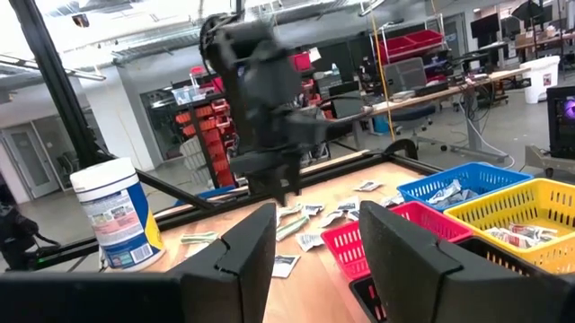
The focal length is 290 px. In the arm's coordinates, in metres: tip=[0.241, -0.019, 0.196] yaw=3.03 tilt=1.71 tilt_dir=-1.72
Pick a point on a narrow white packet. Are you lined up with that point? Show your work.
Narrow white packet: at (284, 261)
Where the gripper would land if lowered straight down: below the image
Gap right in the image ≈ -0.073 m
Gap up in the image ≈ 0.311 m
Image right, in the arm's axes = (cos(yaw), sin(yaw)) = (cos(3.03), sin(3.03)) = (-0.994, 0.111)
Image up, in the arm's axes = (-sin(yaw), cos(yaw)) = (-0.111, -0.994)
Move = gap right × image right + gap up × image up = -0.073 × (-0.994, 0.111) + 0.311 × (-0.111, -0.994) = (0.038, -0.317) m
Target = tip + move = (0.241, -0.019) + (0.038, -0.317) = (0.279, -0.336) m
Distance to move = √(0.038² + (-0.317)²) = 0.319 m
Lined up (within 0.02 m)? 0.319 ≥ 0.02, so no
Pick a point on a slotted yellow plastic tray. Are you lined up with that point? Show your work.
Slotted yellow plastic tray: at (535, 203)
Where the gripper would land if lowered straight down: below the image
Gap right in the image ≈ 0.286 m
Gap up in the image ≈ 0.268 m
Image right, in the arm's axes = (cos(yaw), sin(yaw)) = (cos(3.03), sin(3.03)) = (-0.994, 0.111)
Image up, in the arm's axes = (-sin(yaw), cos(yaw)) = (-0.111, -0.994)
Move = gap right × image right + gap up × image up = 0.286 × (-0.994, 0.111) + 0.268 × (-0.111, -0.994) = (-0.314, -0.235) m
Target = tip + move = (0.241, -0.019) + (-0.314, -0.235) = (-0.073, -0.254) m
Distance to move = √((-0.314)² + (-0.235)²) = 0.392 m
Lined up (within 0.02 m)? 0.392 ≥ 0.02, so no
